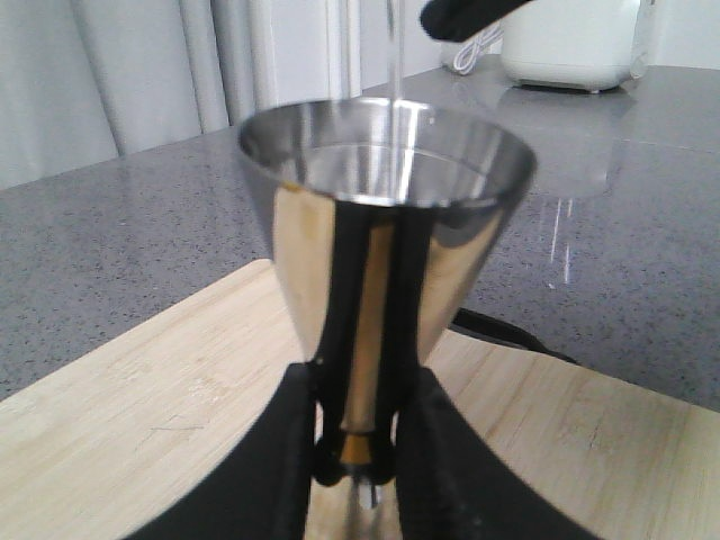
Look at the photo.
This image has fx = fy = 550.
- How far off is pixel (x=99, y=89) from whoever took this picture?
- Depth: 58.3 cm.
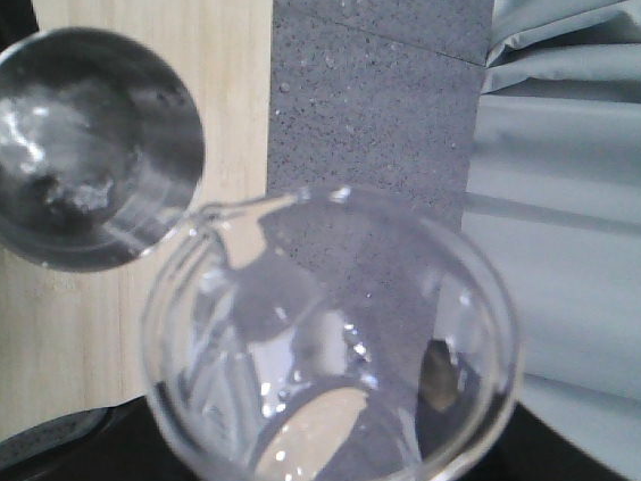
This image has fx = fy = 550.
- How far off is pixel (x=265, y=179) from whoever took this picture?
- Depth: 32.9 cm.
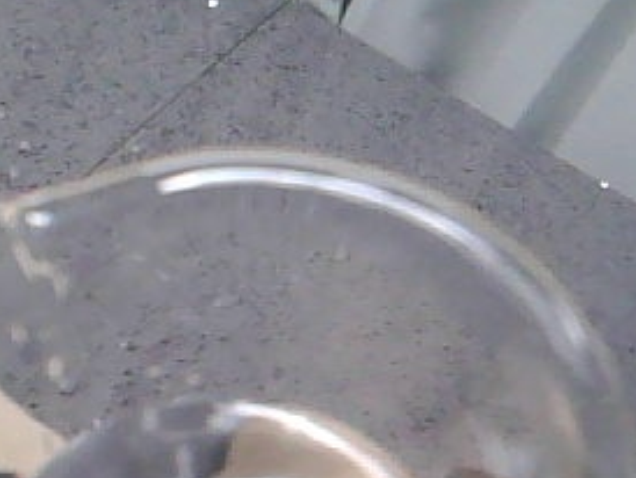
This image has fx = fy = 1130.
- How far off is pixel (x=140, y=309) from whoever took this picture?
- Depth: 12.3 cm.
